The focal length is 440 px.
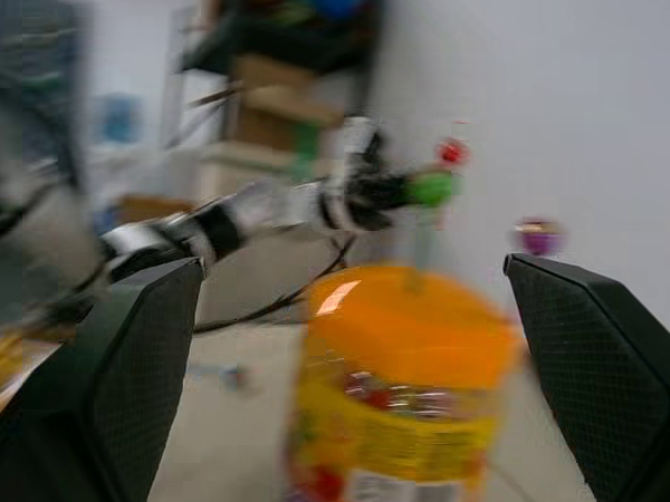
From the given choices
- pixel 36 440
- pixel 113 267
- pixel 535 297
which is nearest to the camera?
pixel 36 440

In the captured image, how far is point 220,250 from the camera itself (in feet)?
1.459

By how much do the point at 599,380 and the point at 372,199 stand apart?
37.4cm

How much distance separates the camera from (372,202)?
0.436 metres

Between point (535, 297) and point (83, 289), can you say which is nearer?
point (535, 297)

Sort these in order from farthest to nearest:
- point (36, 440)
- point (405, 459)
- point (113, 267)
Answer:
point (113, 267) → point (405, 459) → point (36, 440)

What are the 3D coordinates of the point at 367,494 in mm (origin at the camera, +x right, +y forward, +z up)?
(20, 261, -146)

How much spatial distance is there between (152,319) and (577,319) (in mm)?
72

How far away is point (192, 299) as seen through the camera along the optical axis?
9.7 centimetres

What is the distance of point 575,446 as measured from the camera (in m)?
0.075

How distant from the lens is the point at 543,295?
0.087m

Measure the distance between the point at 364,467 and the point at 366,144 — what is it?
1.039 feet

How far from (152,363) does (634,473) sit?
7.6 centimetres

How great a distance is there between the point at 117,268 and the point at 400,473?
0.845 feet

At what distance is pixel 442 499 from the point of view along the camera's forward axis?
0.867ft

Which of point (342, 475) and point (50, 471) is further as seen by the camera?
point (342, 475)

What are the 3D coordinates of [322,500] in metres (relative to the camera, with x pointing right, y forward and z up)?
(-0.008, 0.278, -0.159)

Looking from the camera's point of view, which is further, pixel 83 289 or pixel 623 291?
pixel 83 289

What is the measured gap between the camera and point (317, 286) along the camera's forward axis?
1.035 feet

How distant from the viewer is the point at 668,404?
56 millimetres

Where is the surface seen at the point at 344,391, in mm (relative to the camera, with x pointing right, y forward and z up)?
(5, 258, -82)

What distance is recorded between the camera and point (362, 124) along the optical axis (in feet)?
1.545

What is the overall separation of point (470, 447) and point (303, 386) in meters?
0.109
